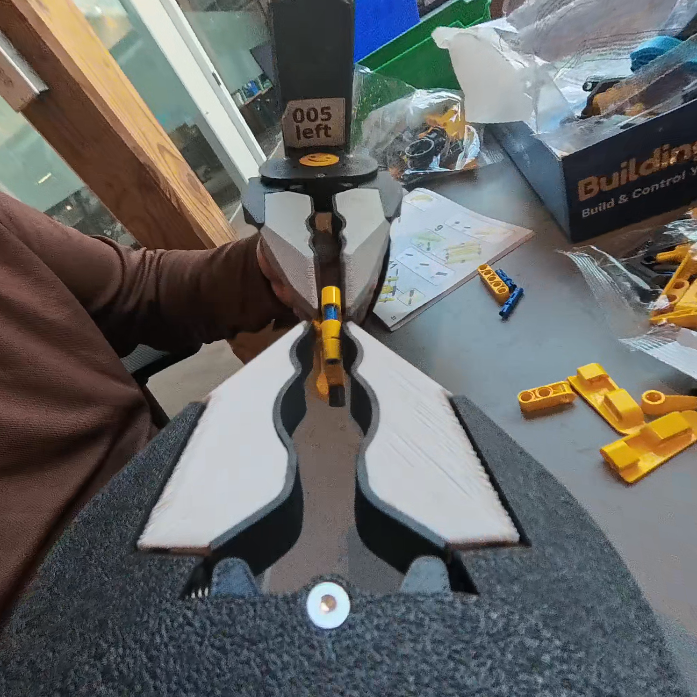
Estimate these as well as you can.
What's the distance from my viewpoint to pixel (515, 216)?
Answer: 311 mm
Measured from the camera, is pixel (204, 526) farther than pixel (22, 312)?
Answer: no
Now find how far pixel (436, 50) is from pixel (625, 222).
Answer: 368 mm
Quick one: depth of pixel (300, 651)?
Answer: 45 mm
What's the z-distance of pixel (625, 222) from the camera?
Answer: 246 mm
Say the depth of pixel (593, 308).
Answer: 215 mm
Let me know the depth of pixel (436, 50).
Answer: 475 mm
